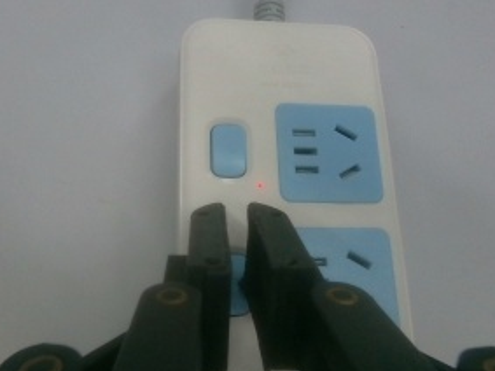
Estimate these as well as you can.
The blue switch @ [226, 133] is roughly 1.1 cm across.
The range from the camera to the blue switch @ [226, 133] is 12.4 cm.
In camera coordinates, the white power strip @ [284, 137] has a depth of 12.5 cm.
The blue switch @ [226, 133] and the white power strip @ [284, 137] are 1.9 cm apart.
